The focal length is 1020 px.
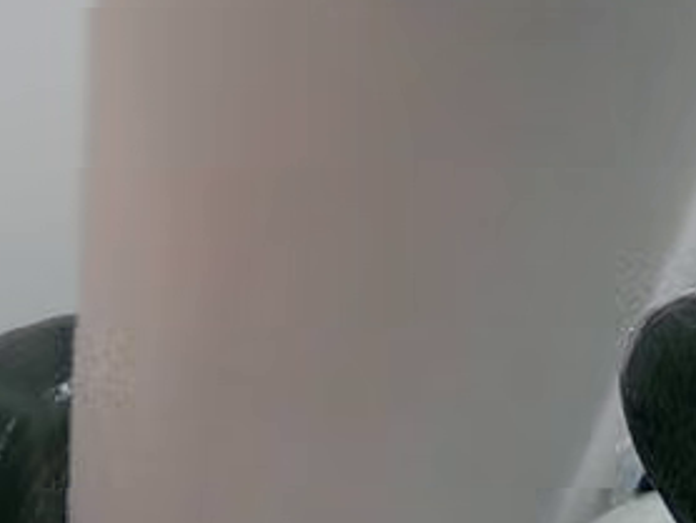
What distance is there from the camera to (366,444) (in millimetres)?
56

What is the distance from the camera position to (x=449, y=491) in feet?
0.195

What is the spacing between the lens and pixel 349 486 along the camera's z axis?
57 mm

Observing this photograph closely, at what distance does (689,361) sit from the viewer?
8.9cm

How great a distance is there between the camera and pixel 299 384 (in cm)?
5.4

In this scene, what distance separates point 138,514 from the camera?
0.197 feet

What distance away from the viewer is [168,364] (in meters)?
0.056

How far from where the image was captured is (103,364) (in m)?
0.059

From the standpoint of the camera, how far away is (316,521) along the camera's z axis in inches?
2.28
